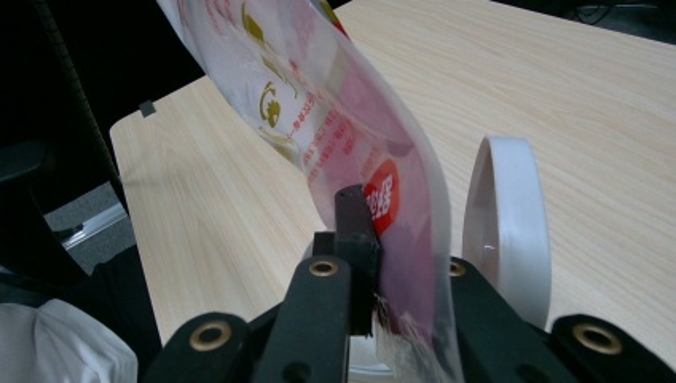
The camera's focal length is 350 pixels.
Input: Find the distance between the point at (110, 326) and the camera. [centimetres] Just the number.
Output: 37.6
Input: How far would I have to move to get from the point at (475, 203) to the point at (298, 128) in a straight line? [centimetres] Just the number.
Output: 8.5
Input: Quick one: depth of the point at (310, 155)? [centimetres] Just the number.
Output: 15.3
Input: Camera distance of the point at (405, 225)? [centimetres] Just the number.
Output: 6.9
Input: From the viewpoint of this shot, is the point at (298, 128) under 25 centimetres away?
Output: Yes
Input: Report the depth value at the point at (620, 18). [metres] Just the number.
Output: 1.432
